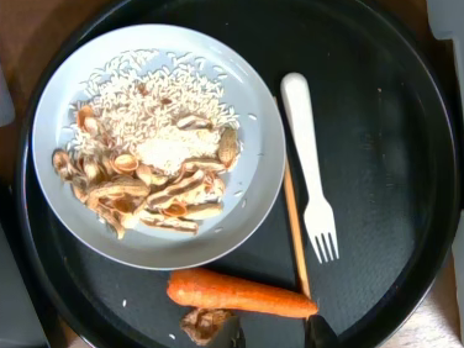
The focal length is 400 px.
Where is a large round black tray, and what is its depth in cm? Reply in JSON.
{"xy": [304, 26], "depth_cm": 31.8}
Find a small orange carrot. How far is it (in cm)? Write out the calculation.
Pixel: (201, 288)
Edges: (169, 283), (314, 304)
Size in the image = sqrt((314 - 169)^2 + (304 - 283)^2) = 147 px
Real size ≈ 12.7 cm
Distance = focal length * real size / size in the image = 400 * 12.7 / 147 = 34.6 cm
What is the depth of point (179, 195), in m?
0.308
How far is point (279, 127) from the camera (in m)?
0.313
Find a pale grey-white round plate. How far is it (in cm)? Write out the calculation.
Pixel: (149, 46)
Edges: (69, 57), (248, 236)
Size in the image = sqrt((248 - 69)^2 + (236 - 57)^2) = 253 px
Real size ≈ 18.6 cm
Distance = focal length * real size / size in the image = 400 * 18.6 / 253 = 29.4 cm
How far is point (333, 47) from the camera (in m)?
0.324
